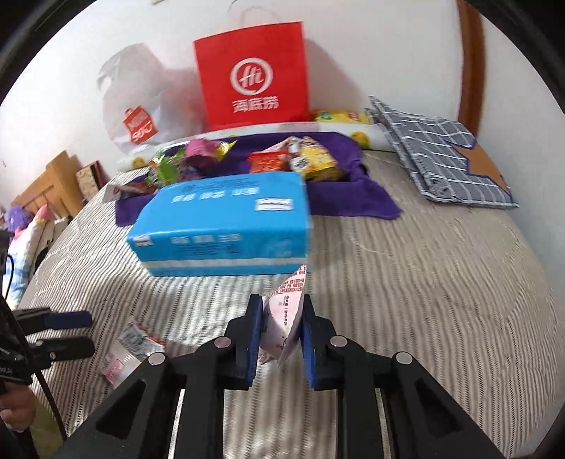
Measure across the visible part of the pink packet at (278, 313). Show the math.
True span ≈ 1.9 cm
Opposite edges: (263, 312), (301, 316)
Span in pixels = sqrt((301 - 263)^2 + (316 - 312)^2) = 38 px
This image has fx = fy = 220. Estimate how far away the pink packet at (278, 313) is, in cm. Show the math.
Distance from the camera = focal length * true span / span in pixels = 220 * 1.9 / 38 = 11.0 cm
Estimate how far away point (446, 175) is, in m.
0.243
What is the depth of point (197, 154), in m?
0.284
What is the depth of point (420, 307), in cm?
14.6
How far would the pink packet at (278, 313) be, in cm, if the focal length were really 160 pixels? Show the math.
Distance from the camera = focal length * true span / span in pixels = 160 * 1.9 / 38 = 8.0 cm
